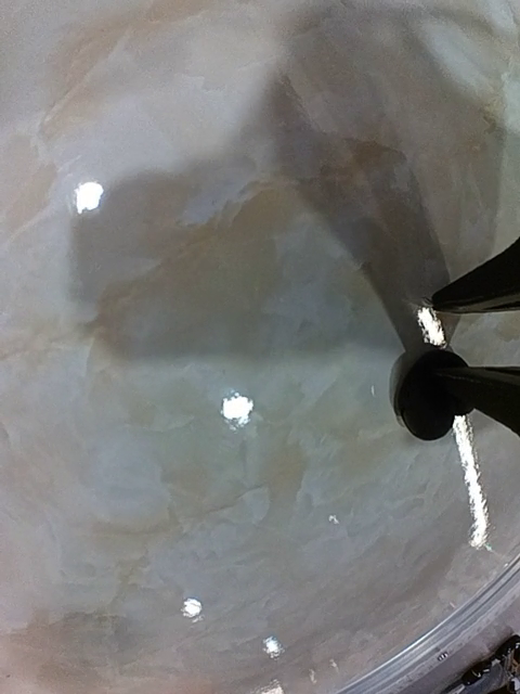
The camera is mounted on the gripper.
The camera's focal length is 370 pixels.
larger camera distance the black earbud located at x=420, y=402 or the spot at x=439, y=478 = the spot at x=439, y=478
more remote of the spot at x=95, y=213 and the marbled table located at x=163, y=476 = the marbled table located at x=163, y=476
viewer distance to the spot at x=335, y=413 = 9.4 cm
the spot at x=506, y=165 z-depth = 9.0 cm
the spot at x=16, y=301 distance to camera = 6.3 cm
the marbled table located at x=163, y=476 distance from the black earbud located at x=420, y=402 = 7.2 cm
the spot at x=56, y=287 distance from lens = 6.5 cm
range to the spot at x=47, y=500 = 7.6 cm
